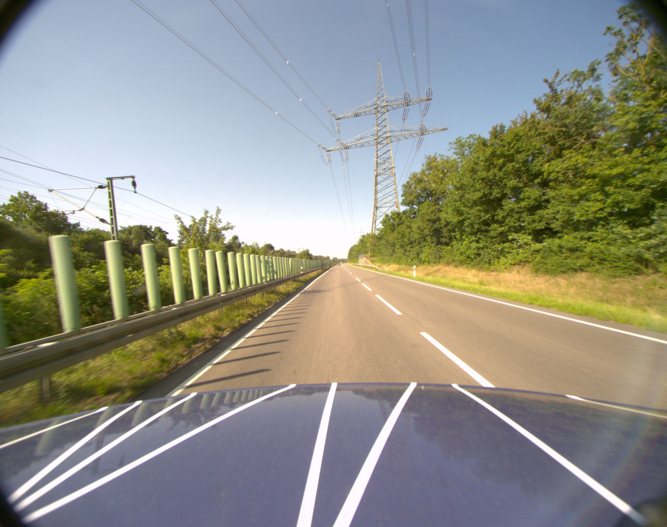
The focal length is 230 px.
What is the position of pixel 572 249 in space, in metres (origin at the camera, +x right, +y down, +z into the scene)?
(10.12, -0.71, 9.99)

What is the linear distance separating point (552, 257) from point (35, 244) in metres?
48.5

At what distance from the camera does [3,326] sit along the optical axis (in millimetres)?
3982

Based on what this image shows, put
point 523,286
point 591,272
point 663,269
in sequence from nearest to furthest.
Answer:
point 663,269 < point 591,272 < point 523,286

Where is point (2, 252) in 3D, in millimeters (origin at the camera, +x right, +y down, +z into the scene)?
(-34269, -1458, 24148)

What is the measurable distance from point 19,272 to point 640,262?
44.0 metres

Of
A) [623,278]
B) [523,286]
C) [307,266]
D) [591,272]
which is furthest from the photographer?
[307,266]

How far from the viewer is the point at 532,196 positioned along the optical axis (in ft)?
39.6

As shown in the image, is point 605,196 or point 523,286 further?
point 523,286

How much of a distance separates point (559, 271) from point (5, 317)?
17589 millimetres

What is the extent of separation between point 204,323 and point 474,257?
697 inches

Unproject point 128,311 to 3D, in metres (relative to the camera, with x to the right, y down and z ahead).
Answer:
(-5.69, 1.26, 6.47)

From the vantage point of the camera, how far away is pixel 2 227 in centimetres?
2623

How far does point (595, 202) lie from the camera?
9202 mm

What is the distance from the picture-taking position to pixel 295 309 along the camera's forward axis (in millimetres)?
8644

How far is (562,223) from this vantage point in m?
11.1

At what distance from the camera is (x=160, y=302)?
23.0ft

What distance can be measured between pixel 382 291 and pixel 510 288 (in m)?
6.30

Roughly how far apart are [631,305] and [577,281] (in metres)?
2.89

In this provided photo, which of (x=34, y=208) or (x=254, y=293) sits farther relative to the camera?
(x=34, y=208)

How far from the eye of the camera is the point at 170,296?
4.85 meters

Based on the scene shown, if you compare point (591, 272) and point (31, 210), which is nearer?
point (591, 272)

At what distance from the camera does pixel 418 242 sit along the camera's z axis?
28.3 m
